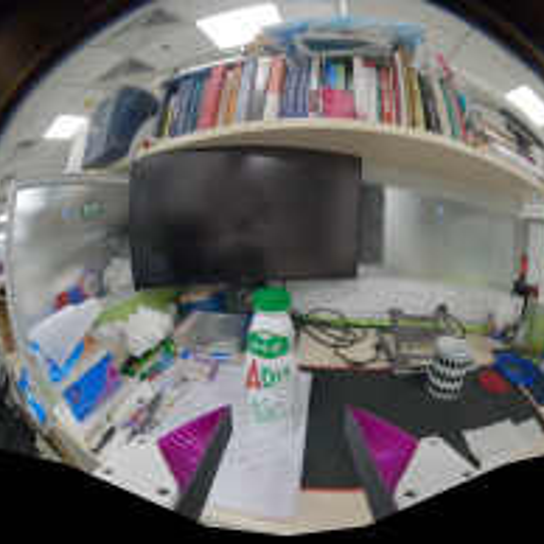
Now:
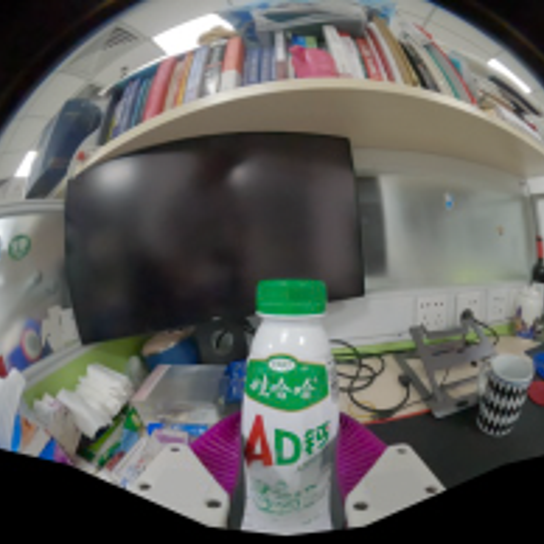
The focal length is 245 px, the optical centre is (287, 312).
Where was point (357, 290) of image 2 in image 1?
[351, 273]
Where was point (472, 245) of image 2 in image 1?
[458, 252]
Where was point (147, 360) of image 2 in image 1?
[182, 307]
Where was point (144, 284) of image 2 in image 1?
[194, 249]
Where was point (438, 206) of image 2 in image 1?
[431, 216]
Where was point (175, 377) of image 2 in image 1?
[207, 320]
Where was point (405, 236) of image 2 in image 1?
[398, 237]
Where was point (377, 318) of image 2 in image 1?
[365, 297]
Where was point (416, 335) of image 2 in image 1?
[393, 315]
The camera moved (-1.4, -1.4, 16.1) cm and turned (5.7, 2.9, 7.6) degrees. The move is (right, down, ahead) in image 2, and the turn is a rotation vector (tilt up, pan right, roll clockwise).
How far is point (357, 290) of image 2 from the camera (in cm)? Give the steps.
Match in image 1: (351, 273)
Lens distortion: small
Corrected for the turn = (351, 273) rotated by (-5.7, -2.9, -7.6) degrees = (333, 291)
Disparity in x = 333 - 357 = -24 px
Pixels from centre = 333 - 287 = 46 px
Depth = (focal length * move right - pixels from centre * move ahead) / disparity = (245 * (-1.4) - 46 * 16.1) / (-24) = (-343 - 740.6) / (-24) = -1083.6 / (-24) = 45.1 cm
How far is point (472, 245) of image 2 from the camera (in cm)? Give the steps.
Match in image 1: (458, 252)
Lens distortion: too large to triangulate
Depth by eye: about 47.7 cm
